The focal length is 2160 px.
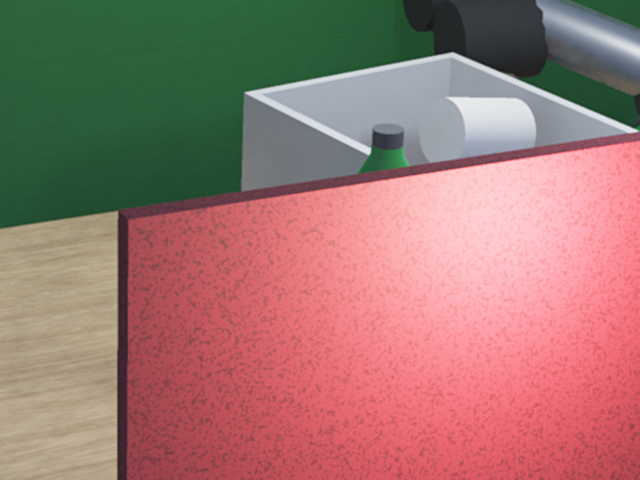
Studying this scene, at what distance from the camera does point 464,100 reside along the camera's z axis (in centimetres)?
236.1

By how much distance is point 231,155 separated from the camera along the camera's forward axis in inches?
110.63

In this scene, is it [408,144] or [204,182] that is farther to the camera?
[204,182]

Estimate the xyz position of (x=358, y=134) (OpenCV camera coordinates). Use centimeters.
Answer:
(4.5, -12.2, 250.7)

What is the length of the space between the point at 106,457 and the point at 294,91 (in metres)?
0.548

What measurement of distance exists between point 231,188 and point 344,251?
118.2 centimetres

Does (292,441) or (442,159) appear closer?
(292,441)

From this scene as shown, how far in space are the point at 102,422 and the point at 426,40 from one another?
944 millimetres

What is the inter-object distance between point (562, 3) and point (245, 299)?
1.158m

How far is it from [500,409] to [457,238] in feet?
0.558

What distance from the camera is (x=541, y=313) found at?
5.812 ft

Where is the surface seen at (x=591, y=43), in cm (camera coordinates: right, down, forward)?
(33.0, -23.9, 263.4)

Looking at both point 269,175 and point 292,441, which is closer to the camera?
point 292,441

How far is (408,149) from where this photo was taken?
256.2 cm

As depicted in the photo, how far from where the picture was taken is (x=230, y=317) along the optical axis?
162.8cm

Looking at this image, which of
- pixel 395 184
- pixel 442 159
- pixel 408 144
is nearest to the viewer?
pixel 395 184

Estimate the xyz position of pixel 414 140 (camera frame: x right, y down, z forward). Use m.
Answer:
(0.112, -0.118, 2.563)

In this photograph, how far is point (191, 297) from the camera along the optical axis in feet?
5.267

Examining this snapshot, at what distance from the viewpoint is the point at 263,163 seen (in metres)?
2.400

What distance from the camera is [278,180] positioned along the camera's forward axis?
2382mm

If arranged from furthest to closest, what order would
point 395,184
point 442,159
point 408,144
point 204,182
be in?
point 204,182 → point 408,144 → point 442,159 → point 395,184

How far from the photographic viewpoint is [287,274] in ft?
5.376

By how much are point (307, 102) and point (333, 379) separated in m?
0.796
